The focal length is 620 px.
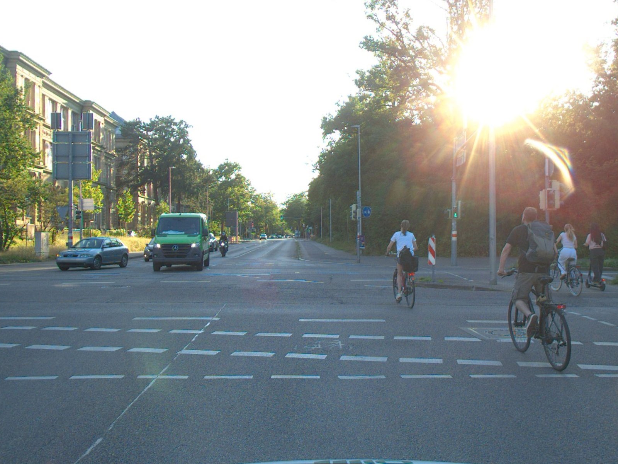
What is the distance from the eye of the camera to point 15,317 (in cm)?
1185

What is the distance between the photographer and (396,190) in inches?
1609

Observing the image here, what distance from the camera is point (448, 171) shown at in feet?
128

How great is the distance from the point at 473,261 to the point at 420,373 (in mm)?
27800

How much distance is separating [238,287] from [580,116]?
4174 centimetres

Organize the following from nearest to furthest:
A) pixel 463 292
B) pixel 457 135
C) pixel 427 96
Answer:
1. pixel 463 292
2. pixel 457 135
3. pixel 427 96

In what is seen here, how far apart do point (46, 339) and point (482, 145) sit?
103 feet

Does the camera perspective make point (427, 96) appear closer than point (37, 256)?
No

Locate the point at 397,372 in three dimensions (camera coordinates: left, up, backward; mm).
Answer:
(-1004, -1517, -7033)

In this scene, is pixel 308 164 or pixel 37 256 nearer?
pixel 37 256

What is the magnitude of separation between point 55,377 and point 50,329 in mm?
3583

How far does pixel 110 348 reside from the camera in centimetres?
859

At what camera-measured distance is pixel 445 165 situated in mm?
36803

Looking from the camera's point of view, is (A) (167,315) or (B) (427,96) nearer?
(A) (167,315)

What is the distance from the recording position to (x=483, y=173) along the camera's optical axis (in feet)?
117

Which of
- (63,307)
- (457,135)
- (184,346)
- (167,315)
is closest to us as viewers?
(184,346)

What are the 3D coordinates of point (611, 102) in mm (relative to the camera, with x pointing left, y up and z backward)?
(-20781, 8463, -42138)

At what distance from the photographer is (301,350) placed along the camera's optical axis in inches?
331

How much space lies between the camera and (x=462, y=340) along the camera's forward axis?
29.2 ft

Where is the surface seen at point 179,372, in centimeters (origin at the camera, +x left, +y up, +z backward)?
(146, -150, -709)

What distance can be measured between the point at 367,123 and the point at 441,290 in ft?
99.4

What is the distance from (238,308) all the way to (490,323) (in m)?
5.09

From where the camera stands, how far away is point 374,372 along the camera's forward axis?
7.07 m
